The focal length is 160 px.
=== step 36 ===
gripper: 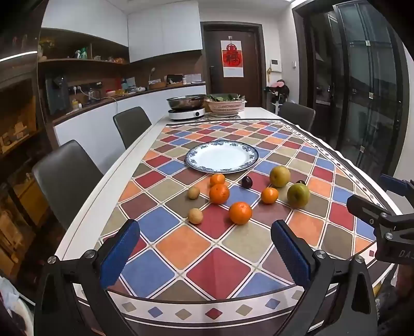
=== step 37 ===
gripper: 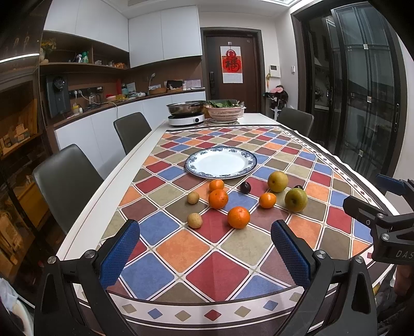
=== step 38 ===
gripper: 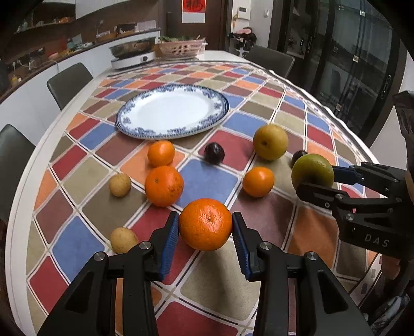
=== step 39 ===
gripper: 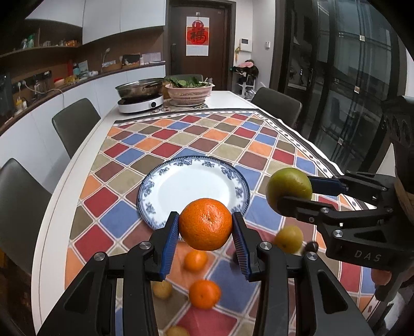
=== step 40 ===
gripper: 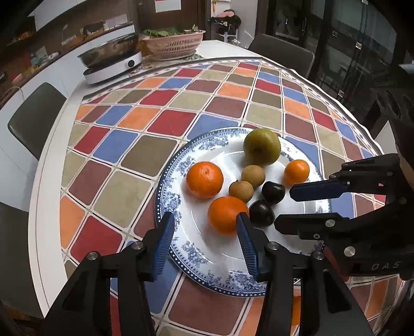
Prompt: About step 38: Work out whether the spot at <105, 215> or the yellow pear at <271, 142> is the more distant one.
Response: the yellow pear at <271, 142>

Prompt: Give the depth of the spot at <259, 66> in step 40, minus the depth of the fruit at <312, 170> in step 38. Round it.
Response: 0.32 m

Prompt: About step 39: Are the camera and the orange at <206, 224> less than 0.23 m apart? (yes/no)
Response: yes

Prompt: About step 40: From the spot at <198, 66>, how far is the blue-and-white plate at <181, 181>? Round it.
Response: 0.43 m

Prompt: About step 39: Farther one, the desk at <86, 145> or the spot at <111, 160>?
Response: the desk at <86, 145>

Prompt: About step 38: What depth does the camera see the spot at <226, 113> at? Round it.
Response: 0.26 m

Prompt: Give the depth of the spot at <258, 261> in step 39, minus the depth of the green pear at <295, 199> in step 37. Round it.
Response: -0.20 m

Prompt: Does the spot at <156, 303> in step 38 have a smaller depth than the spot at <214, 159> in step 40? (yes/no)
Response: yes

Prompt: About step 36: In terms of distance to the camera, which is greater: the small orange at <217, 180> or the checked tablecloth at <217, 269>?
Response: the small orange

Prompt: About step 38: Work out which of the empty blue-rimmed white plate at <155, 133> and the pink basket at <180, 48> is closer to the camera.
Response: the empty blue-rimmed white plate

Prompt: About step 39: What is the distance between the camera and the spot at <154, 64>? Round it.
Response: 1.46 m

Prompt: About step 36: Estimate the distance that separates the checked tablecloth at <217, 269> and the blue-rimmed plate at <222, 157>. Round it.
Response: 0.35 m

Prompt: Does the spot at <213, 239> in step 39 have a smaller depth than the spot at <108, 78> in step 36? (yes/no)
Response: yes

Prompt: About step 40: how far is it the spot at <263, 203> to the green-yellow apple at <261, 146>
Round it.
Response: 0.07 m

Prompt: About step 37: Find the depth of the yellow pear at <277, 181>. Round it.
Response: 0.33 m

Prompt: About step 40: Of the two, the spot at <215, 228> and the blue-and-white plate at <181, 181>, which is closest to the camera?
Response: the spot at <215, 228>

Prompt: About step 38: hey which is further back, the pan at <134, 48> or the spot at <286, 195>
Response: the pan at <134, 48>

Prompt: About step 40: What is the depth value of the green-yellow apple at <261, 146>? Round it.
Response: 0.18 m

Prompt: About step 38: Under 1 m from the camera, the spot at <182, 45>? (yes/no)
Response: yes

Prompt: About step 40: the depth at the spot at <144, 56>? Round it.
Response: 0.54 m

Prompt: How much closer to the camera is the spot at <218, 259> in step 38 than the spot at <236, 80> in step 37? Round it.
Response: 2.11 m

